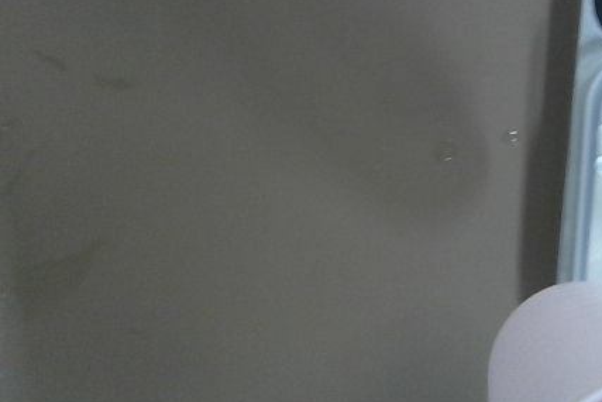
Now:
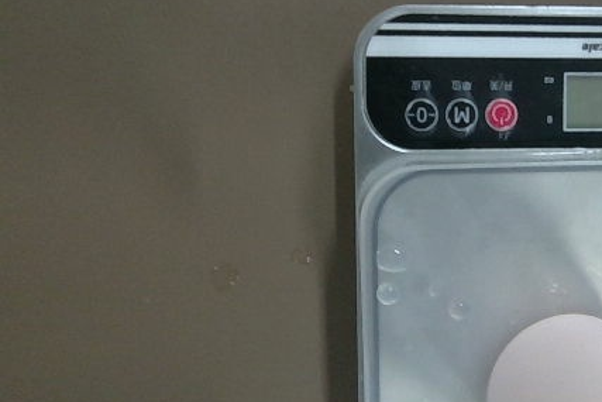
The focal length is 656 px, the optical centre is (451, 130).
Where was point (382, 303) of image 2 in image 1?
[598, 173]
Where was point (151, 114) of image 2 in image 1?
[395, 5]
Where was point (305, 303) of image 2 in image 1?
[511, 176]
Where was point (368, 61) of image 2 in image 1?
out of view
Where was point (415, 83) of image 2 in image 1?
out of view
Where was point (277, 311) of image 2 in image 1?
[487, 180]
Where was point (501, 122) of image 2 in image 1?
out of view
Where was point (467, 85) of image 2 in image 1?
out of view
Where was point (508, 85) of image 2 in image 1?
out of view
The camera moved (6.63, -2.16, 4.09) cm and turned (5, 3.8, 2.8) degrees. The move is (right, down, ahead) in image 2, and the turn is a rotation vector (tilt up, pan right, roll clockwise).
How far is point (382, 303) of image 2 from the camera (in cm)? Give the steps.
Same point in image 1: (598, 173)
Lens distortion: small
With the camera's turn undone = (598, 173) rotated by (-5, -3.8, -2.8) degrees = (557, 224)
Shift in x = 557 - 382 = 175 px
Pixels from centre = 557 - 451 = 106 px
Depth = (focal length × move right - pixels from centre × move ahead) / shift = (656 × 6.63 - 106 × 4.09) / 175 = (4349.28 - 433.54) / 175 = 3915.74 / 175 = 22.4 cm
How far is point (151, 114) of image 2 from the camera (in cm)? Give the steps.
Same point in image 1: (395, 5)
Lens distortion: small
With the camera's turn undone = (395, 5) rotated by (-5, -3.8, -2.8) degrees = (347, 67)
Shift in x = 347 - 151 = 196 px
Pixels from centre = 347 - 451 = -104 px
Depth = (focal length × move right - pixels from centre × move ahead) / shift = (656 × 6.63 - (-104) × 4.09) / 196 = (4349.28 - (-425.36)) / 196 = 4774.64 / 196 = 24.4 cm
